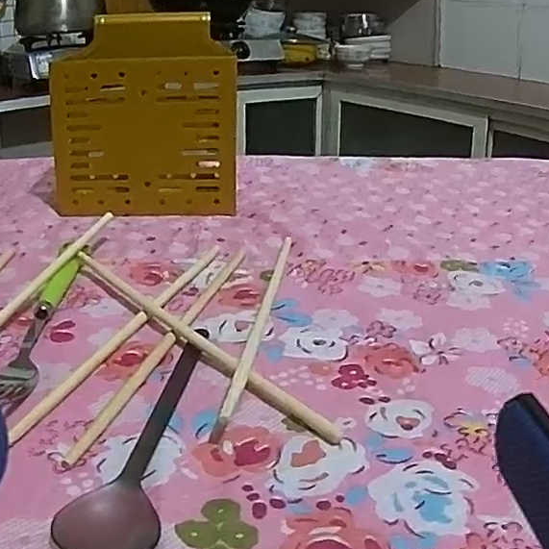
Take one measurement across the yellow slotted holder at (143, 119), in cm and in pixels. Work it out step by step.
Real size: about 15.4 cm
Opposite edges: (49, 111), (237, 111)
Size in the image = 237 - 49 = 188 px
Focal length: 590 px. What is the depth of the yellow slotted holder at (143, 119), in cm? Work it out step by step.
Depth = focal length * real size / size in the image = 590 * 15.4 / 188 = 48.3 cm
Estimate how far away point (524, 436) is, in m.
0.093
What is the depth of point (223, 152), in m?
0.478
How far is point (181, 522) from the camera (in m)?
0.186
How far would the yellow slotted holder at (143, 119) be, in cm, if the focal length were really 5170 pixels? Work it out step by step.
Depth = focal length * real size / size in the image = 5170 * 15.4 / 188 = 423.5 cm
